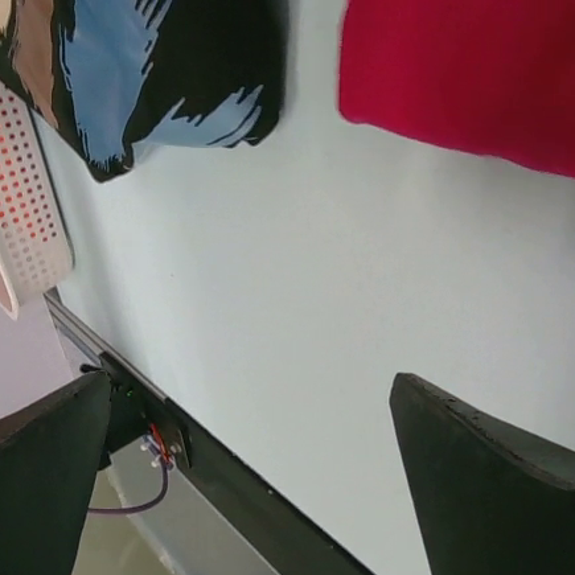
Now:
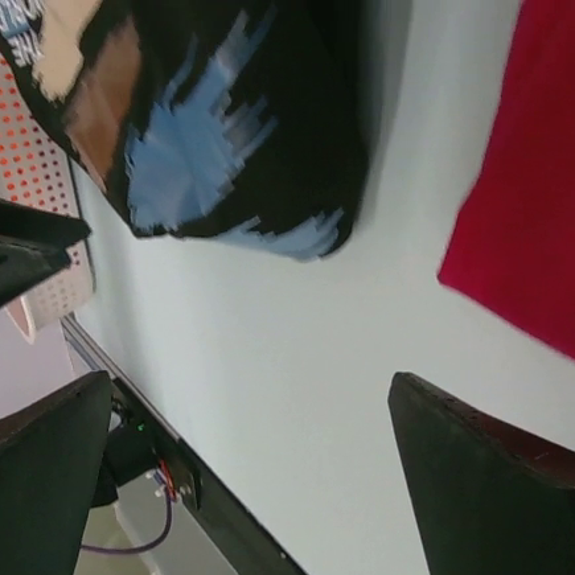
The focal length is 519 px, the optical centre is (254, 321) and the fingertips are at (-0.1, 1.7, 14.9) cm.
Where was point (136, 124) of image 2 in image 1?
[64, 23]
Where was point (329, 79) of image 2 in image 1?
out of view
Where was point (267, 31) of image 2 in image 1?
out of view
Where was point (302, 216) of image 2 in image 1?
[224, 92]
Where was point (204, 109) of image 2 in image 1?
out of view
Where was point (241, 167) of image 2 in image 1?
[155, 38]
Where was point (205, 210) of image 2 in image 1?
[135, 101]
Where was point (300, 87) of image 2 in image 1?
out of view
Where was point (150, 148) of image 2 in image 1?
[81, 50]
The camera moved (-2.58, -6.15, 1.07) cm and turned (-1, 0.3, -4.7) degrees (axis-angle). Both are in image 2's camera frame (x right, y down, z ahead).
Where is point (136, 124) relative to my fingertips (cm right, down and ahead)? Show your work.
Match in image 1: (64, 23)
Lens distortion: small
Corrected for the turn = (64, 23) rotated by (1, -0.3, 4.7) degrees = (85, -5)
Parallax in y = -5 − 124 = -129 px
Pixels from centre = -5 − 321 = -326 px
Depth = (focal length × move down − pixels from centre × move ahead) ÷ parallax = (519 × (-6.15) − (-326) × 1.07) ÷ (-129) = (-3191.85 − (-348.82)) ÷ (-129) = -2843.03 ÷ (-129) = 22.0 cm
Right of the camera = (x − centre x) × depth ÷ focal length = (136 − 254) × 22.0 ÷ 519 = -5.0 cm
Down from the camera = (y − centre y) × depth ÷ focal length = (124 − 321) × 22.0 ÷ 519 = -8.4 cm
From the fingertips = (right, down, depth) − fingertips = (-5.0, -8.4, 22.0) − (-0.1, 1.7, 14.9) = (-4.9, -10.1, 7.1) cm
Would closing now pinch that exact spot? no
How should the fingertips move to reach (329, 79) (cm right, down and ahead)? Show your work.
Match in image 1: out of view, so can't triangulate
Estimated depth ≈ 17.7 cm
Right of the camera = (x − centre x) × depth ÷ focal length = (329 − 254) × 17.7 ÷ 519 = 2.6 cm
Down from the camera = (y − centre y) × depth ÷ focal length = (79 − 321) × 17.7 ÷ 519 = -8.3 cm
From the fingertips = (right, down, depth) − fingertips = (2.6, -8.3, 17.7) − (-0.1, 1.7, 14.9) = (2.7, -10.0, 2.8) cm
Would closing now pinch that exact spot? no
